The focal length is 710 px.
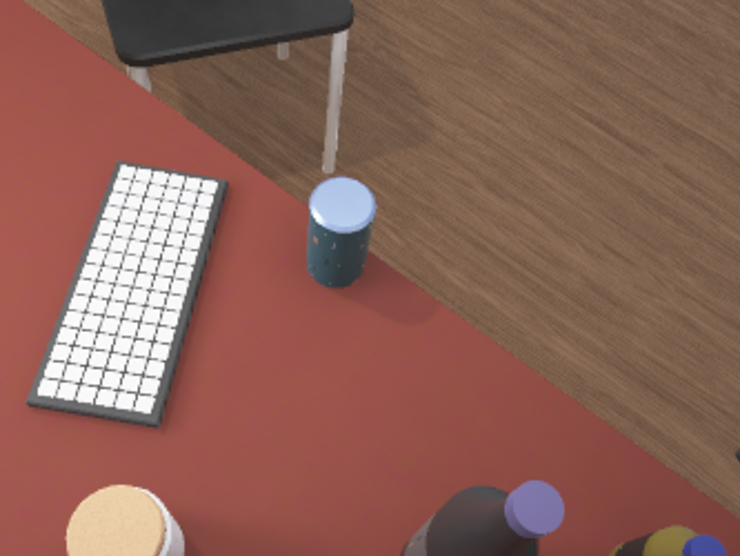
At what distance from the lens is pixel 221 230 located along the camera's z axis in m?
0.818

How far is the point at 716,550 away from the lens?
22.28 inches

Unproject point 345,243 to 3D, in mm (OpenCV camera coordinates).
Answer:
(-25, -33, 712)

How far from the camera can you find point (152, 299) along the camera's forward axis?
29.44 inches

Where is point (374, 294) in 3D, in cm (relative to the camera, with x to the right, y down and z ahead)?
(0.4, 2.0, 79.9)

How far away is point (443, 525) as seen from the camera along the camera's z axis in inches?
19.38

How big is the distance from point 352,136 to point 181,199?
3.396ft

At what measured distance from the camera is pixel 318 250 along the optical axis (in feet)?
2.416

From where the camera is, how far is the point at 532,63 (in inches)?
78.46

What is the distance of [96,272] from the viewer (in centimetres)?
75.6

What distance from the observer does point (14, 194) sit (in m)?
0.811

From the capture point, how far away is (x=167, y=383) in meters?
0.708

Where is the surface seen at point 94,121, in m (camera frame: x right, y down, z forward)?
(-0.335, -0.188, 0.873)
